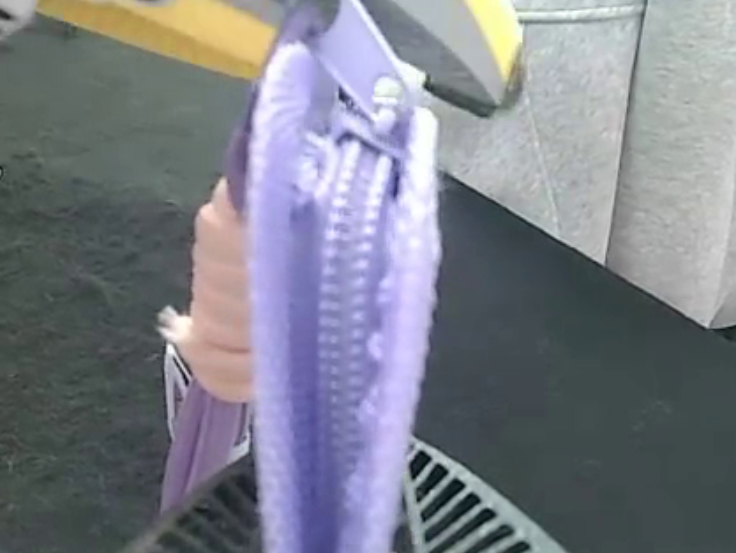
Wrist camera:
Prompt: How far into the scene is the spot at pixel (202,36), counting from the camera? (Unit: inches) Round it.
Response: 6 inches

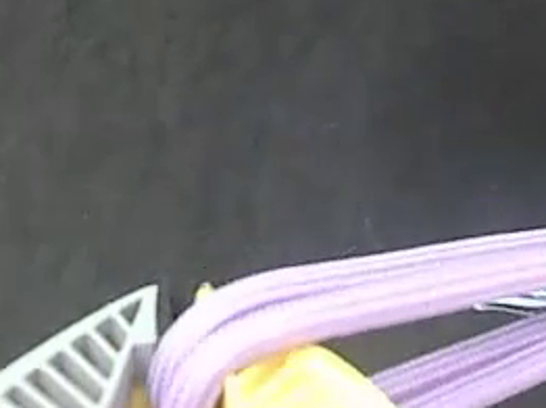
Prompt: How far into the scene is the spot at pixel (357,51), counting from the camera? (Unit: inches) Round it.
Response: 9 inches

